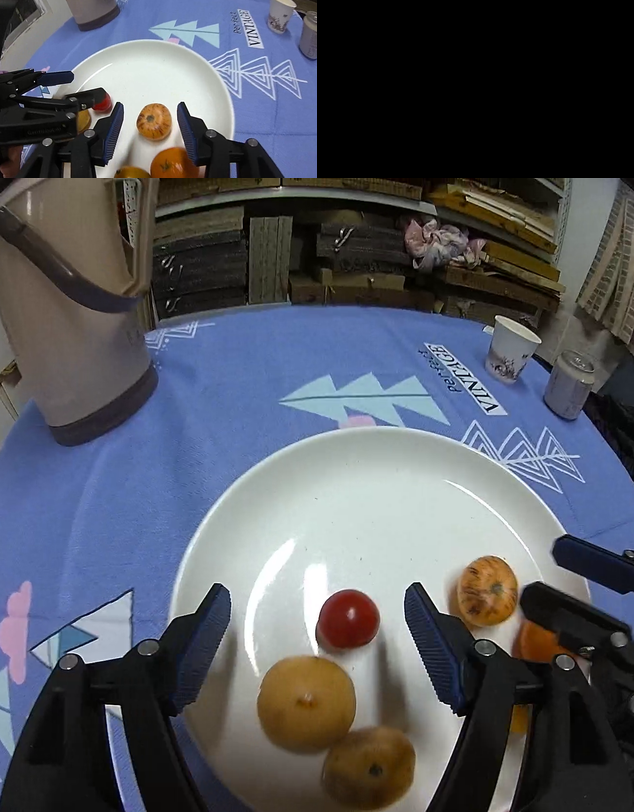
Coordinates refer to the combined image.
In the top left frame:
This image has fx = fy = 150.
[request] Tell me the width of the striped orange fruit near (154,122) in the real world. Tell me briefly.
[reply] For the striped orange fruit near (154,122), the width is 38 mm.
